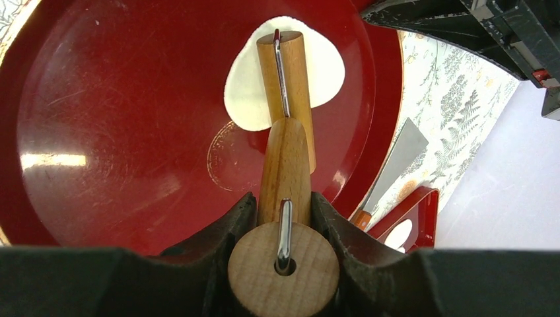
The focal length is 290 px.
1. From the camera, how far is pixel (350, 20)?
22.1 centimeters
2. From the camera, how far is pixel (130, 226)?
20.7 centimeters
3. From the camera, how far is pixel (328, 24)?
21.3 centimeters
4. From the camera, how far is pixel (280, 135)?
15.8 centimeters
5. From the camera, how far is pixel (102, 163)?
17.5 centimeters
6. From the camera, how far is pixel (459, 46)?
19.7 centimeters
